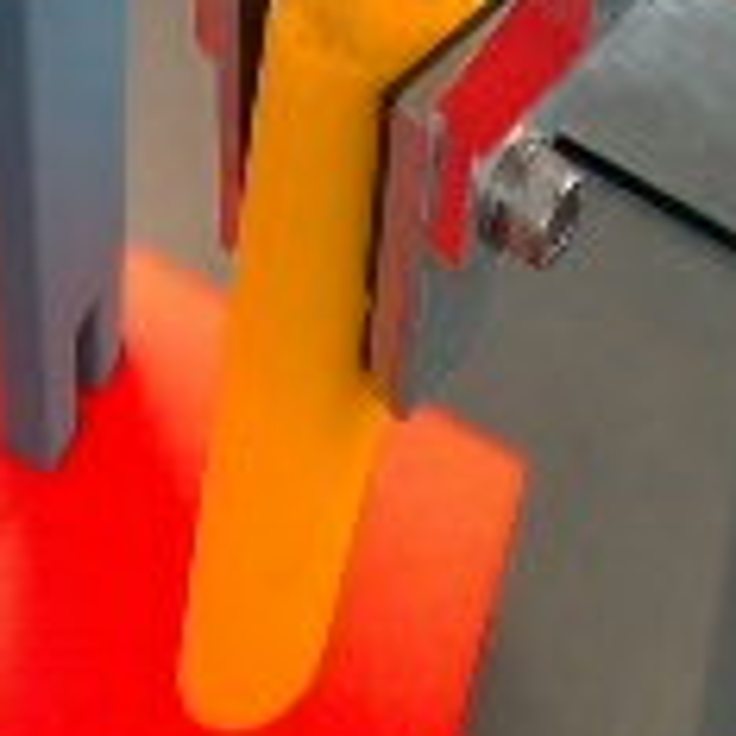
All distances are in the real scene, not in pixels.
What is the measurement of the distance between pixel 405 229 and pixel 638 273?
1.009ft

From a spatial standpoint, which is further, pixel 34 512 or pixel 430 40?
pixel 34 512

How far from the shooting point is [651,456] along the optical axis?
358 mm

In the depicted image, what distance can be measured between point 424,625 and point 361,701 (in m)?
0.024

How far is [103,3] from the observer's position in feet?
0.663

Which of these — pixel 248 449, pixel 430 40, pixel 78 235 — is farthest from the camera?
pixel 78 235

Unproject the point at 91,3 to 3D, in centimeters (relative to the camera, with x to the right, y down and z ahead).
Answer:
(-5.5, -5.4, 19.7)

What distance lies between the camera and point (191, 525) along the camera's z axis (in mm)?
241

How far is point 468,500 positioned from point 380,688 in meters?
0.053

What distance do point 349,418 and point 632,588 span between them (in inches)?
7.83

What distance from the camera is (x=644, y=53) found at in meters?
0.439

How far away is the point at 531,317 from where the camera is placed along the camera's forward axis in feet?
1.261

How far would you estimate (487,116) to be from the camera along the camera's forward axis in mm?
113

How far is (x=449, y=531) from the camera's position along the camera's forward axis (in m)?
0.257

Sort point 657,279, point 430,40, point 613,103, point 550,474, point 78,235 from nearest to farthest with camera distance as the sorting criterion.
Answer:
1. point 430,40
2. point 78,235
3. point 550,474
4. point 657,279
5. point 613,103

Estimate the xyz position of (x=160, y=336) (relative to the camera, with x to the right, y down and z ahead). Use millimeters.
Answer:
(-58, -6, 273)

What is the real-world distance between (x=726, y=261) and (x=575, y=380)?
0.328 ft

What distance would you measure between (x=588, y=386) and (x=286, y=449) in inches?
9.26

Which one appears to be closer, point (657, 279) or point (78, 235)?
point (78, 235)

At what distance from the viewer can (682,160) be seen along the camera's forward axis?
0.436 meters

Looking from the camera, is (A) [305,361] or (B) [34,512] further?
(B) [34,512]

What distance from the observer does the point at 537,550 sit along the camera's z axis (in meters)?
0.324

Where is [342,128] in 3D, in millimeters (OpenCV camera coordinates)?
(-3, -22, 124)
